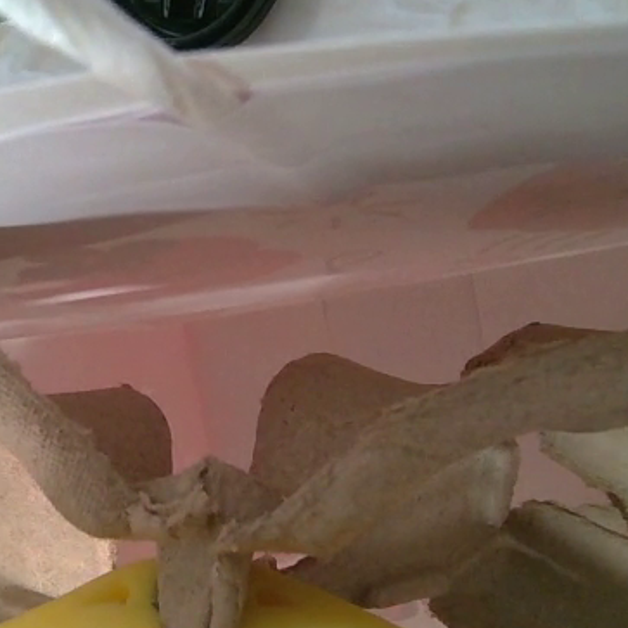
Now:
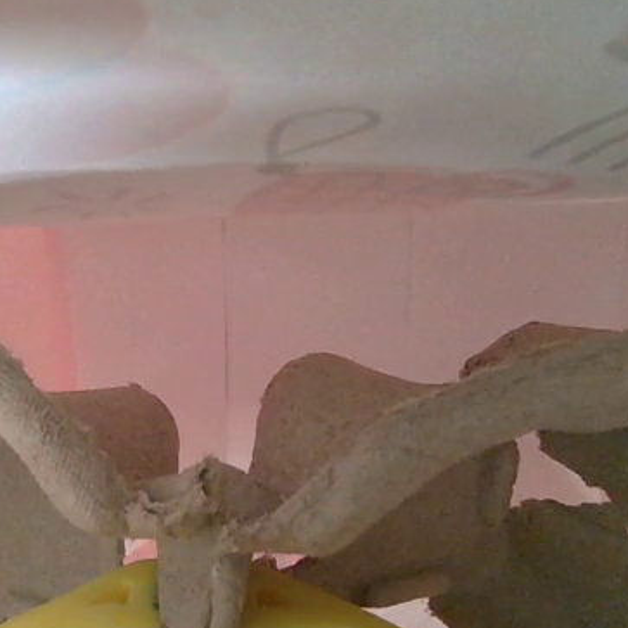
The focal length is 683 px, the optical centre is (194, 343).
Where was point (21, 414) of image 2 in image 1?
moved
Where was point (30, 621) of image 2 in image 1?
on the gripper
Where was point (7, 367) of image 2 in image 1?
moved
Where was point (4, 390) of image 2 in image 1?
moved
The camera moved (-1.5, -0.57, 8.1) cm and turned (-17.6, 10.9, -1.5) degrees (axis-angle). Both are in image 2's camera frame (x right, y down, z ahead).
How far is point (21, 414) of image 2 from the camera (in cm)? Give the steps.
In image 1: it moved, so can't triangulate
Depth by eye: about 7.0 cm
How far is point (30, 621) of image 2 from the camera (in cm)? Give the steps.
In image 1: it moves with the camera, so can't triangulate
Depth by eye: about 7.4 cm
